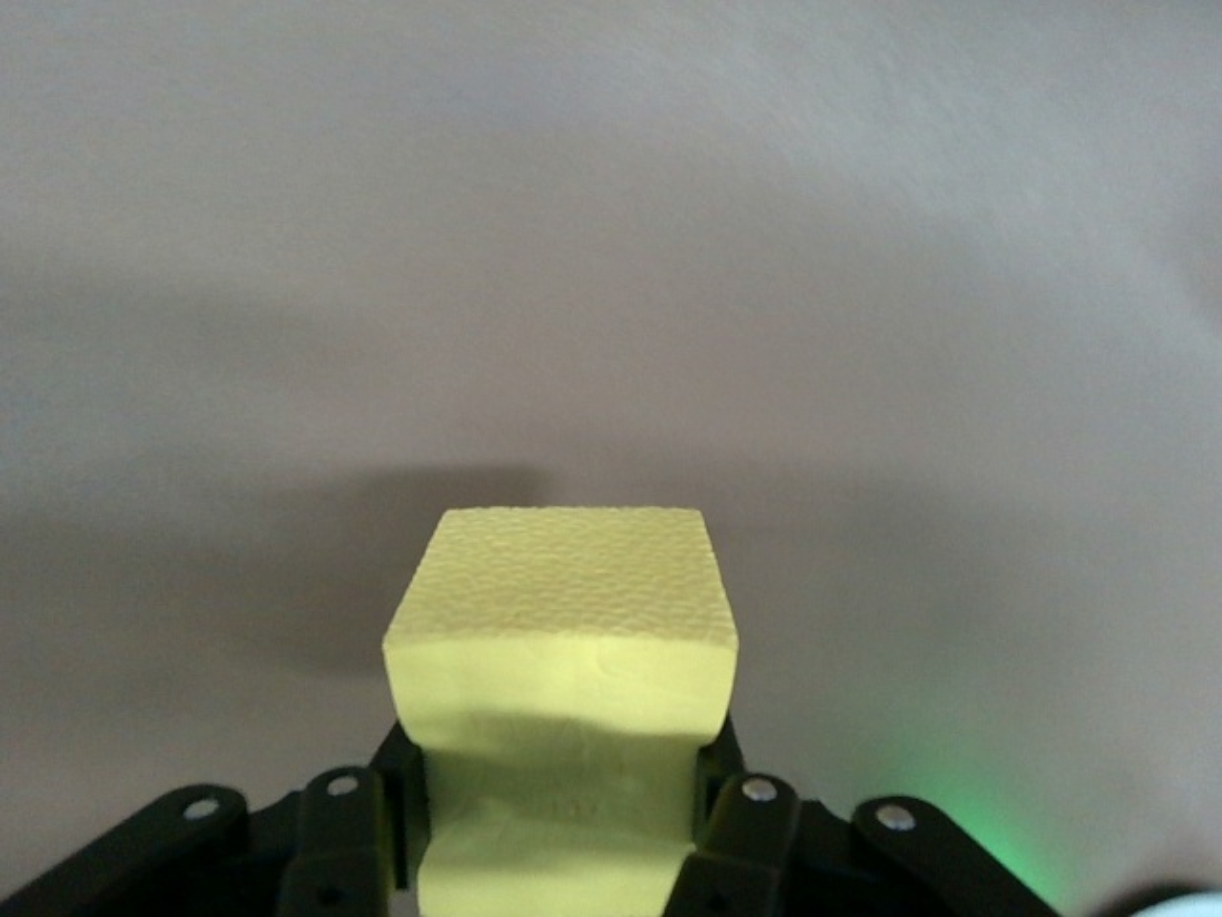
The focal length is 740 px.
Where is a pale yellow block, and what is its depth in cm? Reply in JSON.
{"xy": [562, 644], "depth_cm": 11.9}
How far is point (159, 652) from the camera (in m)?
0.253
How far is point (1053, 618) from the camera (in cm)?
31.5
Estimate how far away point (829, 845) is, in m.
0.109
